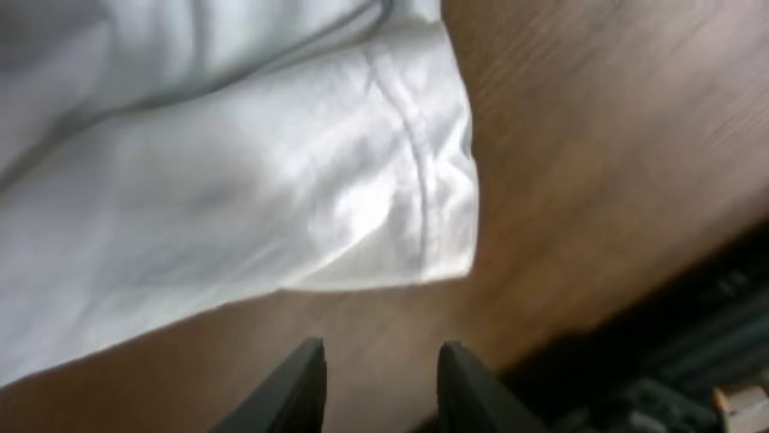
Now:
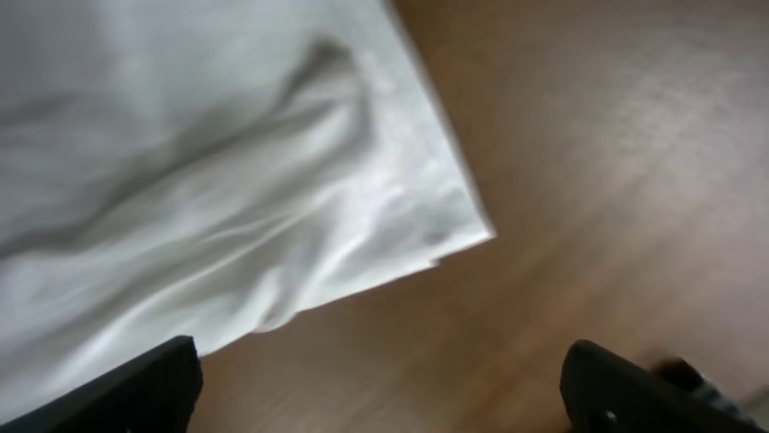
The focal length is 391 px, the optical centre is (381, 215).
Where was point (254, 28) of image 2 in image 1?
out of view
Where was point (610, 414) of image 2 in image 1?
on the gripper
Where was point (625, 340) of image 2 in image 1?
[754, 154]
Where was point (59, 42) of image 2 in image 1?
out of view
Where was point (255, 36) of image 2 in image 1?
out of view
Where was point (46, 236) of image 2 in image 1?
out of view
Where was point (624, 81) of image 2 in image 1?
out of view
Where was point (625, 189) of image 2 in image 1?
out of view
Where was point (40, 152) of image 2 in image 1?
out of view
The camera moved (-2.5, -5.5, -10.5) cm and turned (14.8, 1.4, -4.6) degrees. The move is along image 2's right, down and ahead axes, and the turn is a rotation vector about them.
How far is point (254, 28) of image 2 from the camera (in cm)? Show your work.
Match in image 1: out of view, so can't triangulate
Depth by eye: about 18.7 cm
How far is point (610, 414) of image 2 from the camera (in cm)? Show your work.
Match in image 1: it moves with the camera, so can't triangulate
Depth by eye: about 7.8 cm
